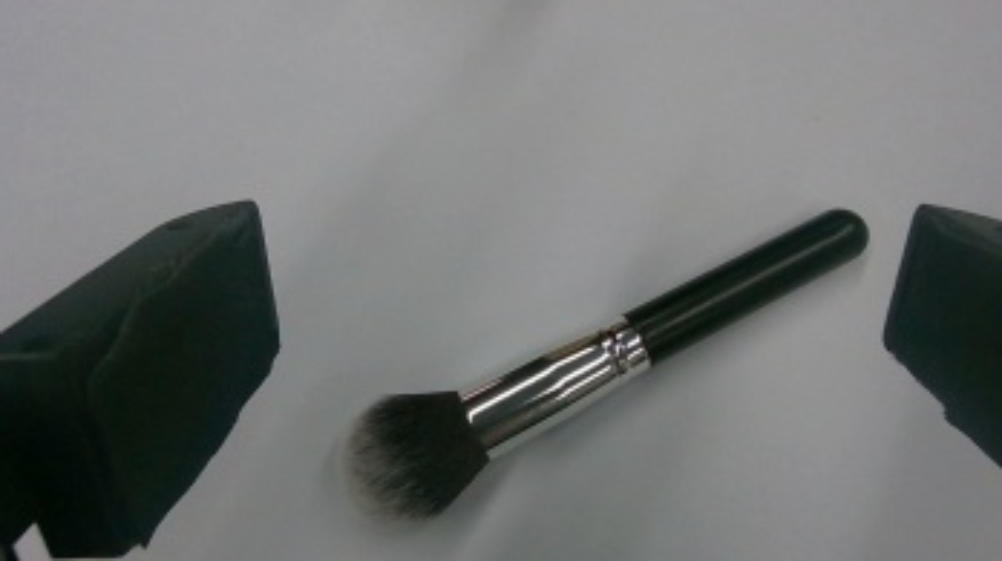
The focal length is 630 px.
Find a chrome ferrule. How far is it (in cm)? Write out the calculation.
Location: (545, 389)
Edge pixels: (472, 427), (639, 344)
Apparent size = √((639 − 472)² + (427 − 344)²) = 186 px
True size ≈ 5.0 cm
Distance from the camera = focal length × true size ÷ apparent size = 630 × 5.0 ÷ 186 = 16.9 cm
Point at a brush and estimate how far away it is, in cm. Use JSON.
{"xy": [427, 438], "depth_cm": 15.9}
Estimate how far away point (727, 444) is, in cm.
17.6
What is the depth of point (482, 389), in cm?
16.8
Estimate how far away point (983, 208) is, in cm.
20.1
